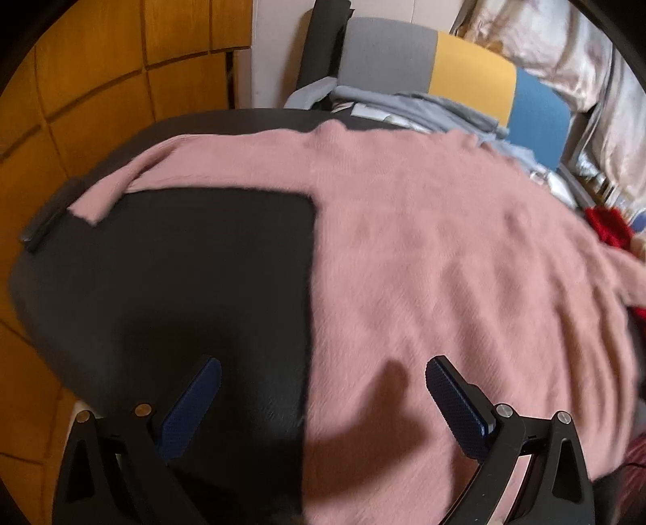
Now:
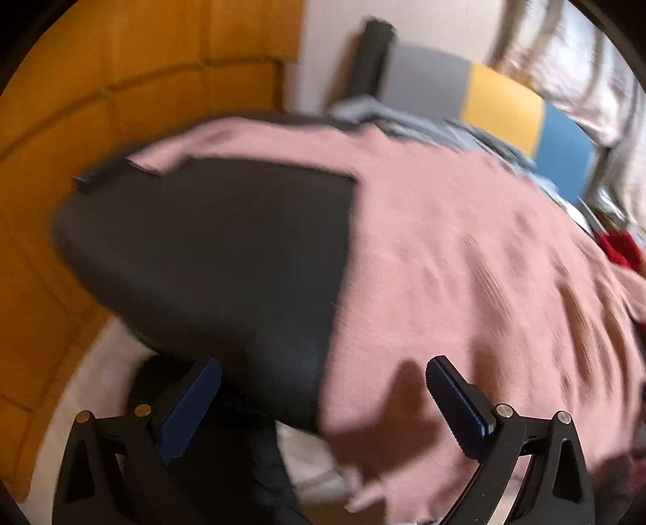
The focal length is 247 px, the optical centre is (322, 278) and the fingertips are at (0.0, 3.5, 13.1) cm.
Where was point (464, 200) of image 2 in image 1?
[440, 199]
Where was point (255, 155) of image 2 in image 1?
[192, 181]
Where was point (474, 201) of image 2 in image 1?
[453, 199]
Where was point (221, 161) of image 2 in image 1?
[155, 193]
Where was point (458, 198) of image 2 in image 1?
[434, 197]
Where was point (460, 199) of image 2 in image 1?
[436, 199]
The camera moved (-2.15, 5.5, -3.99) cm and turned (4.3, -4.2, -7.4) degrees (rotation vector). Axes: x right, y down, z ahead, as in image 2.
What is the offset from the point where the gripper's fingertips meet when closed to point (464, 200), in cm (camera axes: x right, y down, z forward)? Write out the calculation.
Match in image 1: (440, 199)
Lens distortion: too large to triangulate
Depth by eye ≈ 23.1 cm
Right of the camera ≈ 15.7 cm
Down from the camera ≈ -8.7 cm
From the fingertips = (right, down, depth) − fingertips = (15.7, -8.7, 23.1) − (0.0, 3.5, 13.1) = (15.7, -12.2, 10.0) cm
Is that point where the fingertips would close? no
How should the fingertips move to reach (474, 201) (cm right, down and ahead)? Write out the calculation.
Match in image 1: (453, 199)
Lens distortion: too large to triangulate
Depth by eye ≈ 23.4 cm
Right of the camera ≈ 17.5 cm
Down from the camera ≈ -8.9 cm
From the fingertips = (right, down, depth) − fingertips = (17.5, -8.9, 23.4) − (0.0, 3.5, 13.1) = (17.5, -12.4, 10.3) cm
Is that point where the fingertips would close? no
